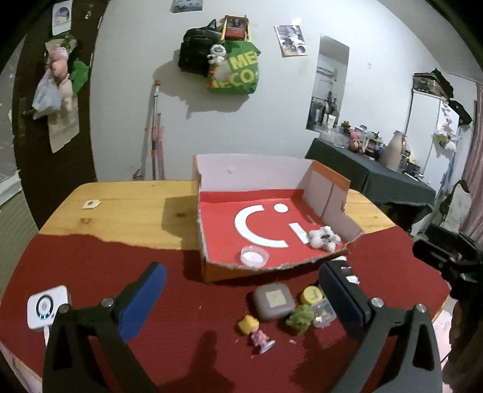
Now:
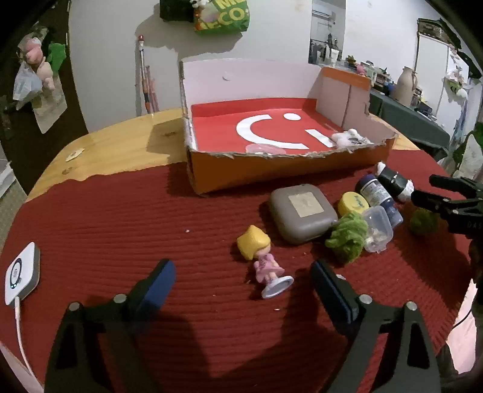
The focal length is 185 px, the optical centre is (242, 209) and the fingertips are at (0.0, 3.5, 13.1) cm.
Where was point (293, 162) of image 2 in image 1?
[271, 271]
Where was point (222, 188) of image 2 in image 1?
[223, 279]
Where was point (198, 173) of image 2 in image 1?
[208, 273]
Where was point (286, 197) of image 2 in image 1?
[264, 294]
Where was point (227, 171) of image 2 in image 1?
[228, 274]
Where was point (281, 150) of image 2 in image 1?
[265, 254]
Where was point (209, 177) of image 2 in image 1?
[215, 275]
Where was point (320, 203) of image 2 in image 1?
[285, 297]
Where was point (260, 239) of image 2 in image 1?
[252, 323]
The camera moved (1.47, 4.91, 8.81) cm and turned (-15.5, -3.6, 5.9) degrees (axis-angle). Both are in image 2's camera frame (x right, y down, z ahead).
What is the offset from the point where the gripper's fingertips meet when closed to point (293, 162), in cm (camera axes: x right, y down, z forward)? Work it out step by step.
Same point in image 1: (271, 271)
Lens distortion: too large to triangulate
Estimated depth ≈ 14.4 cm
Right of the camera ≈ 4.2 cm
Down from the camera ≈ -3.8 cm
Offset = (right, down, depth) - fingertips = (4.2, -3.8, 14.4) - (0.0, 3.5, 13.1) = (4.2, -7.3, 1.3) cm
Between the fingers? no
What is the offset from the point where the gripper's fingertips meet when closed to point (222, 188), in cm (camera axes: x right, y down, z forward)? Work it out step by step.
Same point in image 1: (223, 279)
Lens distortion: too large to triangulate
Estimated depth ≈ 16.6 cm
Right of the camera = (x - centre x) * depth / focal length = (222 - 242) * 16.6 / 185 = -1.8 cm
Down from the camera = (y - centre y) * depth / focal length = (188 - 209) * 16.6 / 185 = -1.9 cm
Offset = (right, down, depth) - fingertips = (-1.8, -1.9, 16.6) - (0.0, 3.5, 13.1) = (-1.8, -5.4, 3.5) cm
Between the fingers? no
